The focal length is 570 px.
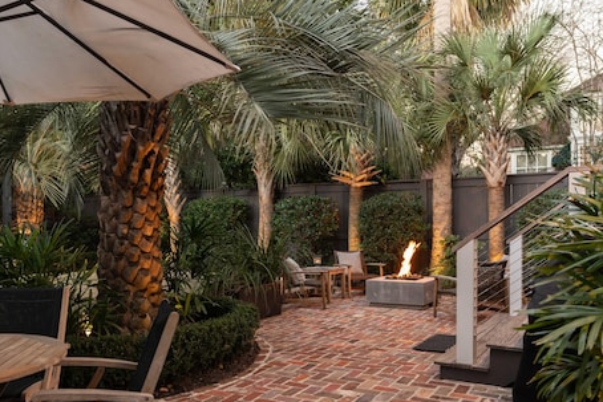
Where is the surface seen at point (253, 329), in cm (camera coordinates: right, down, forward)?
(-48, 128, 564)

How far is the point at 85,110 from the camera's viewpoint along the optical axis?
21.6 feet

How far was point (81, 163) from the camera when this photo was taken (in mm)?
7000

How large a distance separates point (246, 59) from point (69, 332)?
2.61 metres

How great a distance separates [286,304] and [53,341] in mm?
6389

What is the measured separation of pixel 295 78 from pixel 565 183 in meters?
6.17

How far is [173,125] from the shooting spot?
6.03m

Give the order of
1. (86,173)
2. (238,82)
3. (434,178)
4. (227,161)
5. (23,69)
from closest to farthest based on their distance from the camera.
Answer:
(23,69) < (238,82) < (86,173) < (434,178) < (227,161)

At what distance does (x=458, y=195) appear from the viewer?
11275mm

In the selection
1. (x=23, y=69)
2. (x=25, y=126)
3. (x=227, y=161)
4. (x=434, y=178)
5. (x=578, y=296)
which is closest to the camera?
(x=578, y=296)

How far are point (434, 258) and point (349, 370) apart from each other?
209 inches

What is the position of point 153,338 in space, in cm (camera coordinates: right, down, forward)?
(-72, 67, 272)

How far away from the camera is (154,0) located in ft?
8.43

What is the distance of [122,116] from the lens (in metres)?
4.75

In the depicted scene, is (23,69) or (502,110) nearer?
(23,69)

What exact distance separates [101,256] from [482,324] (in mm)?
3993

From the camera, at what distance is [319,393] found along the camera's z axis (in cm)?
454

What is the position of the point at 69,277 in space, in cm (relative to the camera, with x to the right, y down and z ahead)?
(-206, 69, 497)

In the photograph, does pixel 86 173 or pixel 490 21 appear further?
pixel 490 21

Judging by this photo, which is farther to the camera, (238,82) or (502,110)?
(502,110)

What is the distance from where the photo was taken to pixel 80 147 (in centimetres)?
670

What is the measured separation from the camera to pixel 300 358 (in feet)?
18.5

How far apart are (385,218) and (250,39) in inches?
266
